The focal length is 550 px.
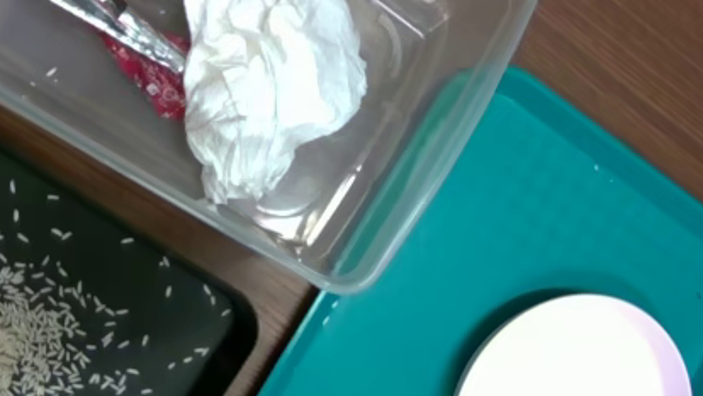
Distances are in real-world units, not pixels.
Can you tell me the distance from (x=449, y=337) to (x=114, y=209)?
23.3 cm

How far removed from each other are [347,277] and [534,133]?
203mm

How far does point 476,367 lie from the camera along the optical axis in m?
0.371

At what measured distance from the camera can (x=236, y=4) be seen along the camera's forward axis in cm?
29.1

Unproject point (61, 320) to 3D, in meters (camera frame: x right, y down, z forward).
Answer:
(-0.170, 0.072, 0.304)

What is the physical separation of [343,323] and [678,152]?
280mm

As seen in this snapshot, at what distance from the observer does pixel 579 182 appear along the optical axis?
406 millimetres

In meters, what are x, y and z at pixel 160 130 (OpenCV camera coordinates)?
(-0.113, -0.040, 0.320)

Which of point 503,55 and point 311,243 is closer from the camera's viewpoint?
point 503,55

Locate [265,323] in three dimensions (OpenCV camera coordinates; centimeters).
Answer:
(-5.5, 8.0, 34.3)

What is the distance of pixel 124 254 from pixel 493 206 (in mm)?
243

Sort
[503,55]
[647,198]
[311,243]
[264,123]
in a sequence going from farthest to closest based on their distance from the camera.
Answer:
[647,198] → [311,243] → [264,123] → [503,55]

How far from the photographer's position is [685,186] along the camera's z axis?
43.4 cm

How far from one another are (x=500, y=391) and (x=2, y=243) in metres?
0.330

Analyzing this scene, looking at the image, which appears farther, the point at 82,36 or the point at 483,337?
the point at 483,337

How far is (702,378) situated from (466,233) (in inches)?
8.79

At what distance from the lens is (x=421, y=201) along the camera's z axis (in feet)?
0.853

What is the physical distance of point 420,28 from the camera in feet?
1.204

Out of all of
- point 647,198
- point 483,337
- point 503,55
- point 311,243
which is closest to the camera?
point 503,55

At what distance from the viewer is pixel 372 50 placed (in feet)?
1.176

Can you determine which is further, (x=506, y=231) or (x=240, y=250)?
(x=506, y=231)

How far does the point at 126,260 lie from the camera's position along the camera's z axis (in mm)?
316

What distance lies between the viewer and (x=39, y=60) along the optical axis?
302 millimetres
